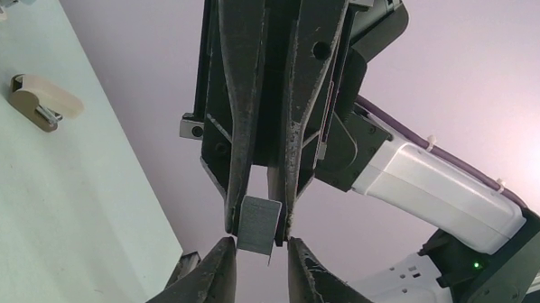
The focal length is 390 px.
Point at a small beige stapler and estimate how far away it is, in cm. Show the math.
Position in the image: (43, 100)
Endpoints: (31, 121), (53, 84)
Span in the image = sqrt((53 - 31)^2 + (121 - 84)^2) = 43 px
Physical span ≈ 4.6 cm
Depth = focal length * physical span / span in the image = 390 * 4.6 / 43 = 41.7 cm
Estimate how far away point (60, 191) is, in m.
0.411
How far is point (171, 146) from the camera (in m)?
0.706
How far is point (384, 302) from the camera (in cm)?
41.9
